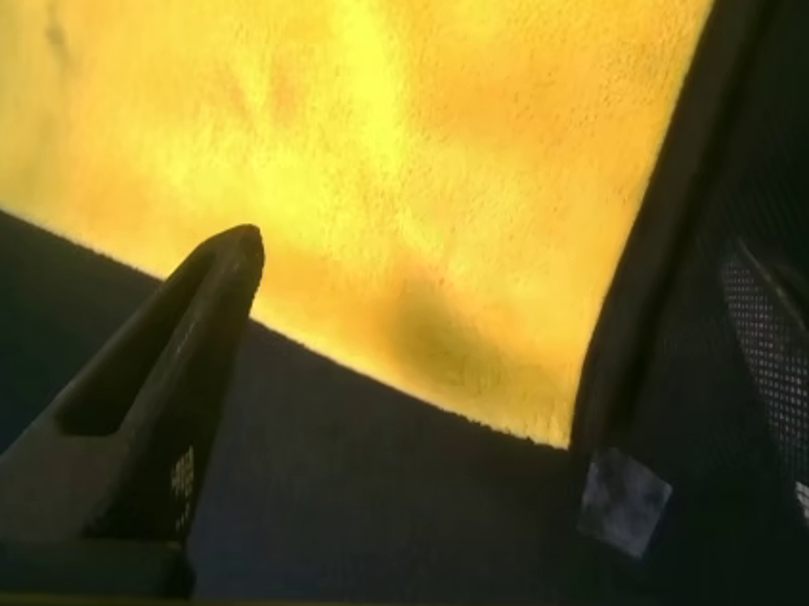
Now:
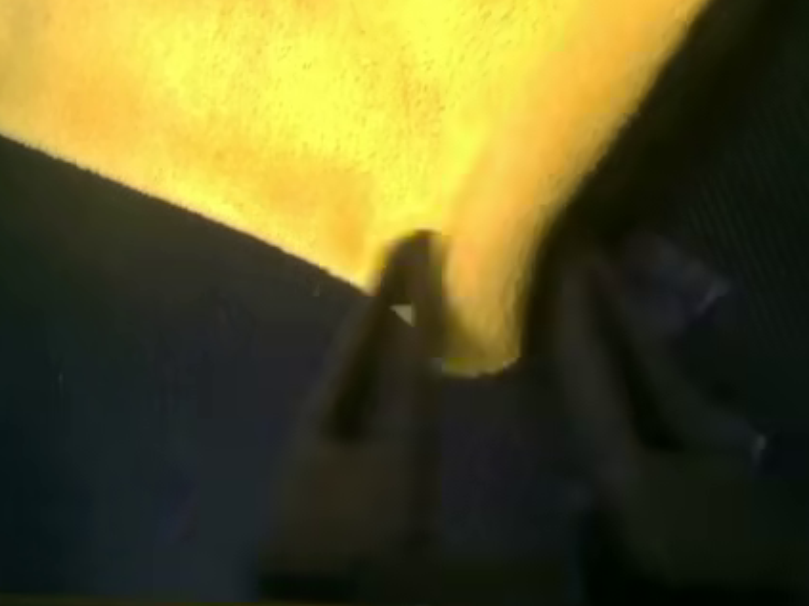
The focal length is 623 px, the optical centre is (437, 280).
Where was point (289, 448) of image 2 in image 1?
[276, 496]
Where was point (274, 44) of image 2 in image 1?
[257, 156]
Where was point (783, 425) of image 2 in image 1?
[686, 477]
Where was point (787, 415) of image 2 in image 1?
[689, 469]
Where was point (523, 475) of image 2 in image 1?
[476, 520]
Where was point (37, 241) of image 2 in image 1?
[55, 311]
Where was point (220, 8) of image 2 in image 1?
[213, 125]
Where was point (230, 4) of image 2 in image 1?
[220, 122]
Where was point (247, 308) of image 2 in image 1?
[238, 373]
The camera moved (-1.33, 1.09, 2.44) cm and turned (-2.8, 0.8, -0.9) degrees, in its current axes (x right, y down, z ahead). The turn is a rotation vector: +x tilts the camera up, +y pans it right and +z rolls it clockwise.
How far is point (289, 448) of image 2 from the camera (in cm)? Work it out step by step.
Same point in image 1: (276, 496)
Lens distortion: small
Without the rotation = (276, 496) rotated by (2.8, -0.8, 0.9) degrees = (266, 461)
Shift in x = 266 − 289 = -23 px
Pixels from centre = 266 − 437 = -171 px
Depth = (focal length × move right − pixels from centre × move ahead) / shift = (623 × (-1.33) − (-171) × 2.44) / (-23) = (-828.59 − (-417.24)) / (-23) = -411.35 / (-23) = 17.9 cm
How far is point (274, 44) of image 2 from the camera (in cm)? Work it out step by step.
Same point in image 1: (257, 156)
Lens distortion: small
Without the rotation = (257, 156) rotated by (2.8, -0.8, 0.9) degrees = (248, 120)
Shift in y = 120 − 44 = 76 px
Pixels from centre = 120 − 280 = -160 px
Depth = (focal length × move down − pixels from centre × move ahead) / shift = (623 × 1.09 − (-160) × 2.44) / 76 = (679.07 − (-390.4)) / 76 = 1069.47 / 76 = 14.1 cm
